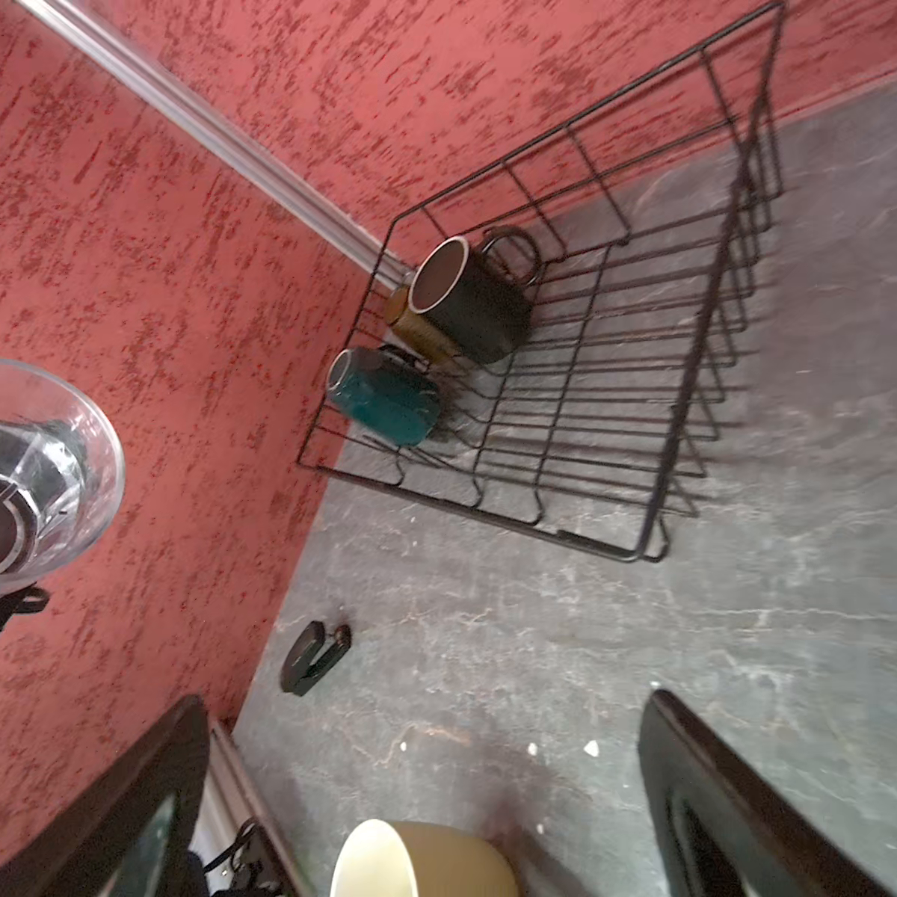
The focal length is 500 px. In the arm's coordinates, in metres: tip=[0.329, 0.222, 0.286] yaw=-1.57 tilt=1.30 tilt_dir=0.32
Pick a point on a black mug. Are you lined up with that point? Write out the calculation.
Black mug: at (472, 303)
Spot straight below the gripper: (858, 827)
Error right in the image: about -0.104 m
Error up in the image: about 0.375 m
Image right, in the arm's axes = (cos(yaw), sin(yaw)) = (cos(-1.57), sin(-1.57)) = (0.001, -1.000)
Image up, in the arm's axes = (-sin(yaw), cos(yaw)) = (1.000, 0.001)
Move = error right * image right + error up * image up = -0.104 * (0.001, -1.000) + 0.375 * (1.000, 0.001) = (0.375, 0.104) m
New position = tip + move = (0.329, 0.222) + (0.375, 0.104) = (0.704, 0.326) m
Distance to move = sqrt(0.375^2 + 0.104^2) = 0.389 m
Lined up (within 0.02 m)? 0.389 >= 0.02, so no
